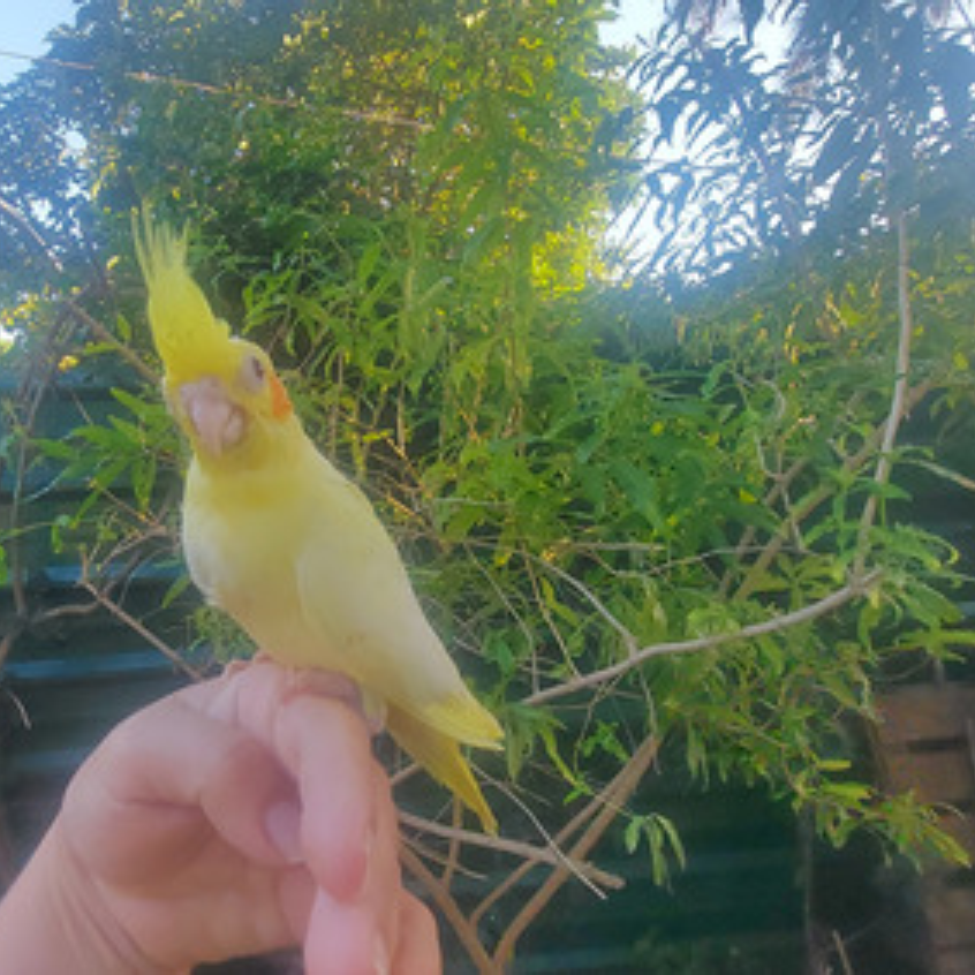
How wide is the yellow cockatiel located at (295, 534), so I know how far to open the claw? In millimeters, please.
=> 67
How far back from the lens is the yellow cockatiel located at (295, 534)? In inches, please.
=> 14.5
